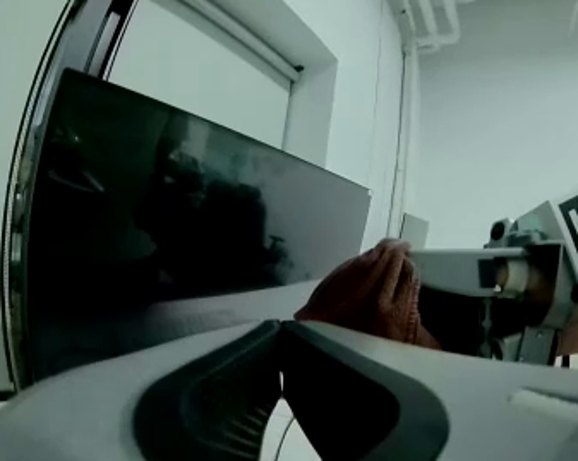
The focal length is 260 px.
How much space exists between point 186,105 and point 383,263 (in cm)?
73.4

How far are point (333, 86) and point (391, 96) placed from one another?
947 mm

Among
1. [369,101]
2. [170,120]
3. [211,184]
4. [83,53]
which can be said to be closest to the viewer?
[170,120]

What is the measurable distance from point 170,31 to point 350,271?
80.8cm

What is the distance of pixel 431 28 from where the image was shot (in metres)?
1.572

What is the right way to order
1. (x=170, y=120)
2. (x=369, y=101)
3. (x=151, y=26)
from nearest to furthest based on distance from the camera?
(x=170, y=120) < (x=151, y=26) < (x=369, y=101)

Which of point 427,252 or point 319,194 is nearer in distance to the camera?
point 427,252

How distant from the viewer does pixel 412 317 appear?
0.519 feet

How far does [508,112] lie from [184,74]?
2.304m

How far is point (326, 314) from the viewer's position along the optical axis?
19.4cm

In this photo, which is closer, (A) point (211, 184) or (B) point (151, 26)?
(A) point (211, 184)

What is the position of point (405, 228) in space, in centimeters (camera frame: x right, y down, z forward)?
(55.7, 0.0, 118.6)

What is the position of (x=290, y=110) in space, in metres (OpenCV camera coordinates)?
(0.009, -0.515, 1.036)

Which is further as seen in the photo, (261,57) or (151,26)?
(261,57)

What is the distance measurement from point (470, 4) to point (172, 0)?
107.85 inches

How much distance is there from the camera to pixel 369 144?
4.311 ft

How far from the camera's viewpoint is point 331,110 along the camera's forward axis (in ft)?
3.041

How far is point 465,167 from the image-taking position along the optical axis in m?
1.771

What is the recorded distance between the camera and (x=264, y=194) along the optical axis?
1.138 feet

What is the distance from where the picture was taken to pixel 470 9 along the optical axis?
1.607m

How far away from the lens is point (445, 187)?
1.859m

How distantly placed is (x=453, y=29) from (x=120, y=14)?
7.645ft

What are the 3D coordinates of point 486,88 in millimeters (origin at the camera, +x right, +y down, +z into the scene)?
(1650, -1122, 1645)
